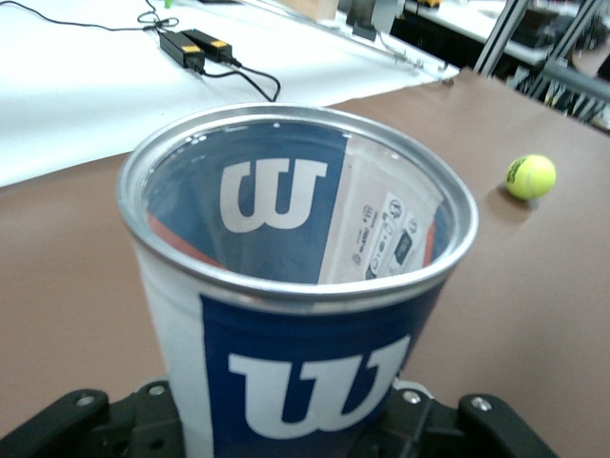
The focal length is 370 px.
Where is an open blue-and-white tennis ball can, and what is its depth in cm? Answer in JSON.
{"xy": [296, 286], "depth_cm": 6.1}
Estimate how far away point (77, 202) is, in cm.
38.4
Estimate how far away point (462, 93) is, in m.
0.985
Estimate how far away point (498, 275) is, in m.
0.454
